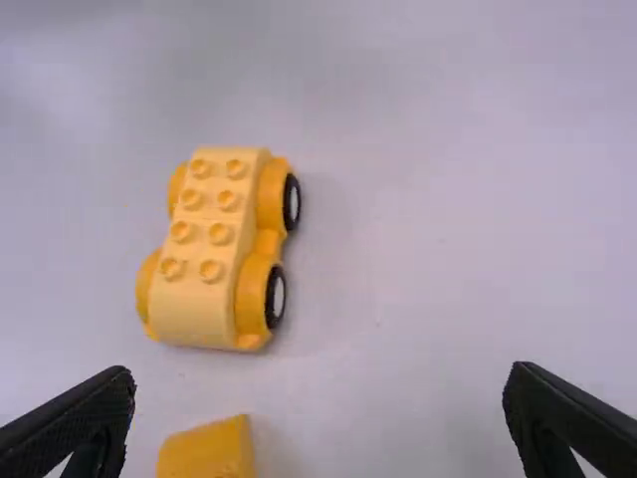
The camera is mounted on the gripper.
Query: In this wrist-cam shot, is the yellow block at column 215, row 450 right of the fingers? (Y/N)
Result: N.
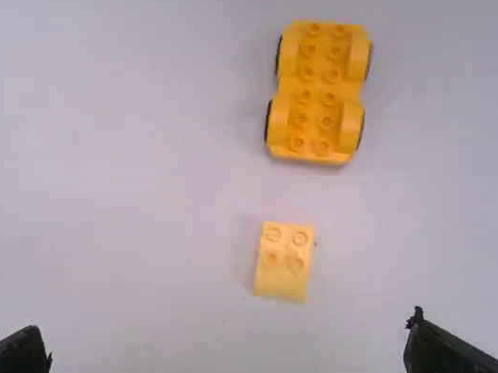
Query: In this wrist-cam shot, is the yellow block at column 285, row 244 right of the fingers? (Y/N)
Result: Y.
